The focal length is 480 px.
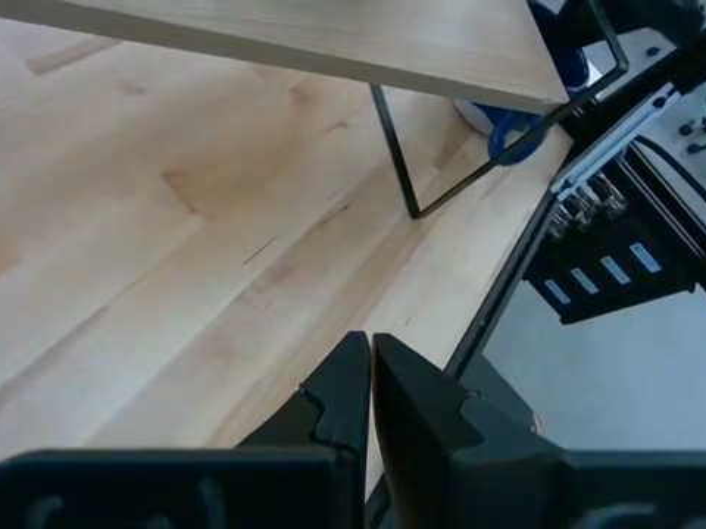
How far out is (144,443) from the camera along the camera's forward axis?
0.235 meters

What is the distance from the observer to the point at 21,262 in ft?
0.768

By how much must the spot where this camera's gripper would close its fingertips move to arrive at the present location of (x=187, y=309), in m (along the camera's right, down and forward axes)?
(-0.100, 0.006, 0.161)

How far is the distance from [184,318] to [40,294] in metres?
0.074

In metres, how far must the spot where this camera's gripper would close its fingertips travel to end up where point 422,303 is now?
0.257

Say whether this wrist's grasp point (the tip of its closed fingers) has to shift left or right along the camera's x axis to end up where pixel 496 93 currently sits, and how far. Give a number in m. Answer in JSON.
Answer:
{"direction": "right", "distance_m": 0.068}

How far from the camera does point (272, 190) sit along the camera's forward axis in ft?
1.085

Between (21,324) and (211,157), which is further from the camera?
(211,157)

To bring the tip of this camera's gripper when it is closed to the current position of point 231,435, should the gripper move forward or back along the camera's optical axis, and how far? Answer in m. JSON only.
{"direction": "forward", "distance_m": 0.148}

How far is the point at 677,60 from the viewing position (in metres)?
0.479

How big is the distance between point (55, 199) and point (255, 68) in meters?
0.180

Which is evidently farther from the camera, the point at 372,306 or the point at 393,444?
the point at 372,306

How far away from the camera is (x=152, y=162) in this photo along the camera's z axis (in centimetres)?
29.1

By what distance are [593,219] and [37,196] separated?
605 mm

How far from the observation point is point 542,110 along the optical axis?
275 millimetres

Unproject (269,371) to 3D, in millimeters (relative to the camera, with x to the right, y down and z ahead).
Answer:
(-50, 64, 283)

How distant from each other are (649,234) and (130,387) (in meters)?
0.591

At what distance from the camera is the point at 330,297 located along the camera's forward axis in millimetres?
323

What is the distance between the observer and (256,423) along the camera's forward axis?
0.267 meters

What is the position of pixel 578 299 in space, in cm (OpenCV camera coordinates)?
(31.8, 4.9, 68.9)

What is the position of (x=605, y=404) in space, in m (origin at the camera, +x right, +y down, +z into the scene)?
(0.912, 0.511, 1.763)

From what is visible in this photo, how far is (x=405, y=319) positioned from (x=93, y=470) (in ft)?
1.056

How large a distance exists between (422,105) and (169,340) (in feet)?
1.041

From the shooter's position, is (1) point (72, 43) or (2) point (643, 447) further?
(2) point (643, 447)

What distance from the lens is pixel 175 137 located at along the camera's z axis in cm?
30.5

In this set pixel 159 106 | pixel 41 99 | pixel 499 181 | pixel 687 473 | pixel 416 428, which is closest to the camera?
pixel 687 473

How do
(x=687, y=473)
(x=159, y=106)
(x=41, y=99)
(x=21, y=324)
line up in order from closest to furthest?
(x=687, y=473) → (x=21, y=324) → (x=41, y=99) → (x=159, y=106)
